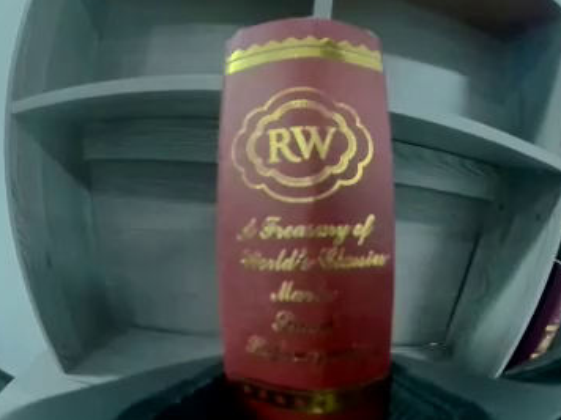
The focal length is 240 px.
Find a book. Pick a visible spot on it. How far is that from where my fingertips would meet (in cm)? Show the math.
Where the fingertips would meet: at (324, 349), depth: about 11.0 cm
Book: at (304, 206), depth: about 6.1 cm
Ahead = object depth - fingertip depth = 6.1 - 11.0 = -4.9 cm
Right of the fingertips: about -0.9 cm
Down from the fingertips: about -6.2 cm
Distance = sqrt(ahead^2 + right^2 + down^2) = sqrt((-4.9)^2 + (-0.9)^2 + (-6.2)^2) = 8.0 cm
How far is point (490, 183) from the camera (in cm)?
29.7
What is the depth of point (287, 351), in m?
0.061
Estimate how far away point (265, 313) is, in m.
0.063
